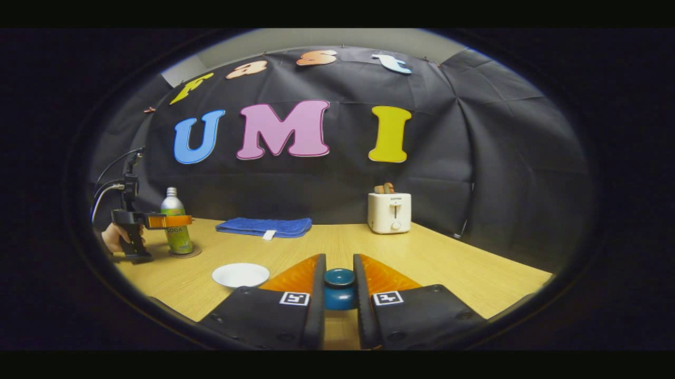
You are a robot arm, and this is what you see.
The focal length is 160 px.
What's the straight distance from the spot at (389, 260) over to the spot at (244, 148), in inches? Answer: Roughly 26.3 in.
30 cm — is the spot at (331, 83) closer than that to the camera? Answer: Nope.
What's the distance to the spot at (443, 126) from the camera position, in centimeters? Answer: Roughly 52.9 cm.
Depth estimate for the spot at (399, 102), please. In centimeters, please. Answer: Roughly 52.1 cm.
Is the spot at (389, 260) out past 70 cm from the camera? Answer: Nope.
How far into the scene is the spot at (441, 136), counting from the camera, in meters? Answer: Roughly 0.546 m.
